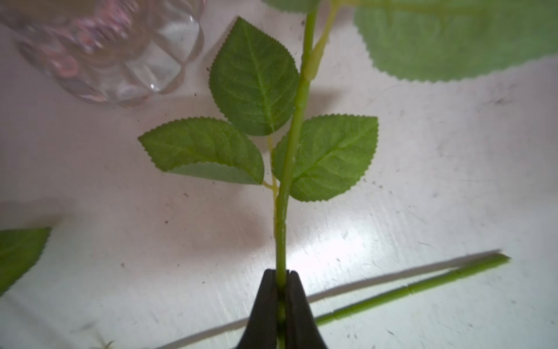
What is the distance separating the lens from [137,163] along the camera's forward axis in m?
0.107

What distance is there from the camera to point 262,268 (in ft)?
0.391

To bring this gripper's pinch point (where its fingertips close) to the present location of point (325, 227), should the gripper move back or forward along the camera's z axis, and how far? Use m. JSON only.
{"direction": "forward", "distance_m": 0.023}

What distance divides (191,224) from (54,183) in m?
0.076

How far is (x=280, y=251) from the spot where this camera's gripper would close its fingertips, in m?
0.014

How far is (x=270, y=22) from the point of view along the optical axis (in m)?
0.101

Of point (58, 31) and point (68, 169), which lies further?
point (68, 169)

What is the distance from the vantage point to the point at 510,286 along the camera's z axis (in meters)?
0.131

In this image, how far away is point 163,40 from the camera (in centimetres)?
8.6

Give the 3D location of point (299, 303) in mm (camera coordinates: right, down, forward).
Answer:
(7, 45, 71)

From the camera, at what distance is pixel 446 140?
11.5cm

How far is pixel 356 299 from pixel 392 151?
0.090 meters

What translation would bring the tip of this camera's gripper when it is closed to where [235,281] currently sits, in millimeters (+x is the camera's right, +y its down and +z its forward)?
(-27, 13, 24)

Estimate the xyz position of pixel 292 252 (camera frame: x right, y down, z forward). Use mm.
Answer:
(8, 46, 119)

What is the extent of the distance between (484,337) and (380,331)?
0.076 m

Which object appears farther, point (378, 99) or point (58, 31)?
point (378, 99)

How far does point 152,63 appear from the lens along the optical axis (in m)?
0.089

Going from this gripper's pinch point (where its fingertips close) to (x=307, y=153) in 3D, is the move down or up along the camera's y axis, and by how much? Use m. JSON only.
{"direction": "up", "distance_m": 0.059}

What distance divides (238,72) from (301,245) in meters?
0.096

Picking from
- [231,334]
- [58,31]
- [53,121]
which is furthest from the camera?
[231,334]

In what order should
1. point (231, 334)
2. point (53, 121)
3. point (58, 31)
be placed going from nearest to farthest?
point (58, 31), point (53, 121), point (231, 334)

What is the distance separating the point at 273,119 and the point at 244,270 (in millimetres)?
86

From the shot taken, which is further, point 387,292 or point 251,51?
point 387,292

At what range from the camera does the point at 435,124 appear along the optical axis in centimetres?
11.3

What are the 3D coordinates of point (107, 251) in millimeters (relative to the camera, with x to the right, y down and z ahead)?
(-99, 43, 112)

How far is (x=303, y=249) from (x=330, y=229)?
0.78 inches

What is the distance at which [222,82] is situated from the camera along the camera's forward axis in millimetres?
94
